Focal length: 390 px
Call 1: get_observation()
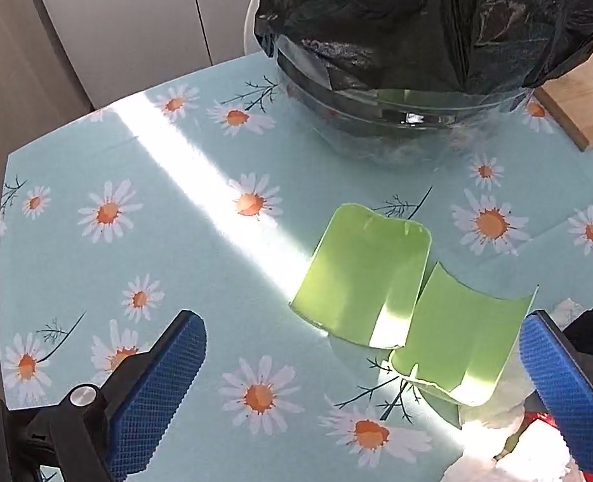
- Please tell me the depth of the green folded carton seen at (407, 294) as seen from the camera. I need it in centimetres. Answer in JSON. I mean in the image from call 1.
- {"value_cm": 24.3}
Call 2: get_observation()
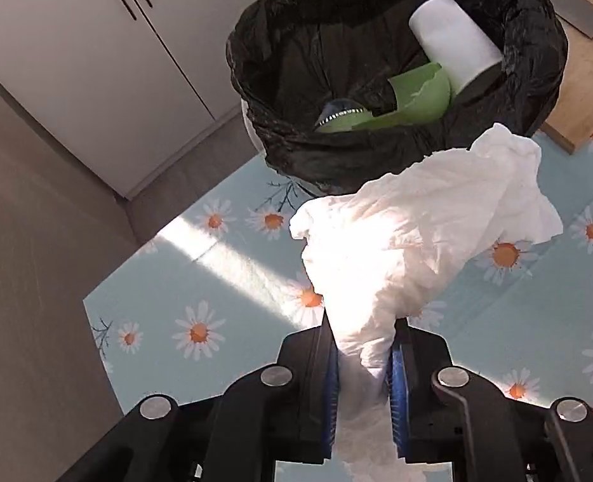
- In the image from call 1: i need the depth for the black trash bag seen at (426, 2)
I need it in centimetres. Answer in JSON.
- {"value_cm": 15.3}
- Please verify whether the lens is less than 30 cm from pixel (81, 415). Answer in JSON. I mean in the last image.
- {"value": false}
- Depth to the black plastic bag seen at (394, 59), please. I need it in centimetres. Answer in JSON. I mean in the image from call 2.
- {"value_cm": 40.8}
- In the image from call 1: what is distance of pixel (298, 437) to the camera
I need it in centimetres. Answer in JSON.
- {"value_cm": 23.2}
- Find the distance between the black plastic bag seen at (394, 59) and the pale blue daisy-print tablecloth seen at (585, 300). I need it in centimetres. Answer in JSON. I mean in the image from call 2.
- {"value_cm": 33.7}
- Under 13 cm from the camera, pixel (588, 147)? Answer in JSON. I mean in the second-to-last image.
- {"value": false}
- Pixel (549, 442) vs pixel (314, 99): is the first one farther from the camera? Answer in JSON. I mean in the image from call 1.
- {"value": false}
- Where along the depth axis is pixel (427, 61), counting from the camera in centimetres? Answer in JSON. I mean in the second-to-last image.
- {"value_cm": 18.1}
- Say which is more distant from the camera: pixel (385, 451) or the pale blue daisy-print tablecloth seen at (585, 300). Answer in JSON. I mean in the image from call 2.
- {"value": "pale blue daisy-print tablecloth seen at (585, 300)"}
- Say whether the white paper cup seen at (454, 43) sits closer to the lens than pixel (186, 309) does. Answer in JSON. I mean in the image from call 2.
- {"value": true}
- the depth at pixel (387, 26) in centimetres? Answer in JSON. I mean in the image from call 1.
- {"value_cm": 17.2}
